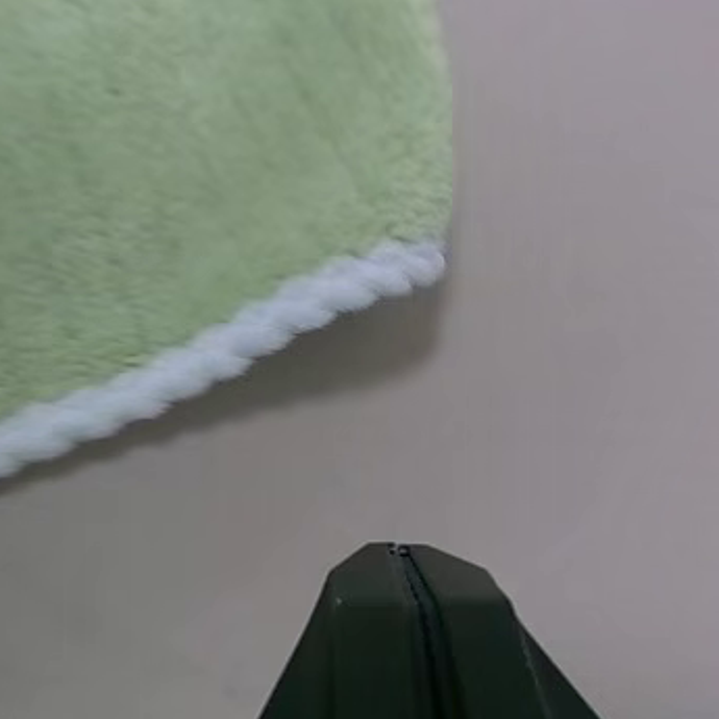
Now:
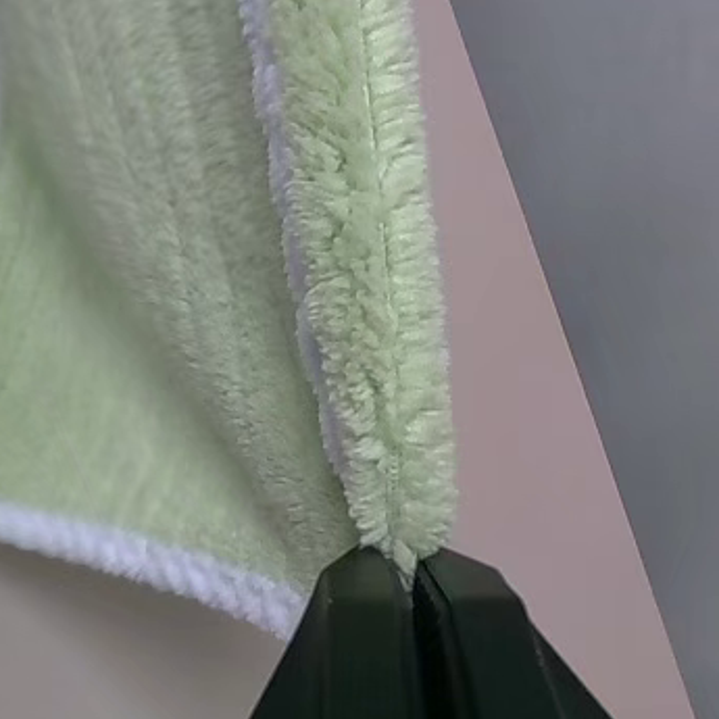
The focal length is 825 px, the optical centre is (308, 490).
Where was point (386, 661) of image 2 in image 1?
on the gripper
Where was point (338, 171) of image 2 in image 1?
moved
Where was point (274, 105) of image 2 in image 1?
moved
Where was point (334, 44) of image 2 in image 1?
moved
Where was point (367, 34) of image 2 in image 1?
moved
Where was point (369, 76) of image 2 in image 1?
moved
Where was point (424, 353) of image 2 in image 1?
moved
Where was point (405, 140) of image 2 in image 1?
moved
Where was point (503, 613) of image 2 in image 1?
on the gripper
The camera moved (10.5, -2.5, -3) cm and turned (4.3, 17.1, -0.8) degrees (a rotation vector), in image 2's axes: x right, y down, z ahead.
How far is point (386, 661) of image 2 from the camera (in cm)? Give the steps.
Match in image 1: it moves with the camera, so can't triangulate
Depth ≈ 6.9 cm
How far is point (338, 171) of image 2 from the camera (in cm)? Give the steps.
Match in image 1: it moved, so can't triangulate
Depth ≈ 7.8 cm
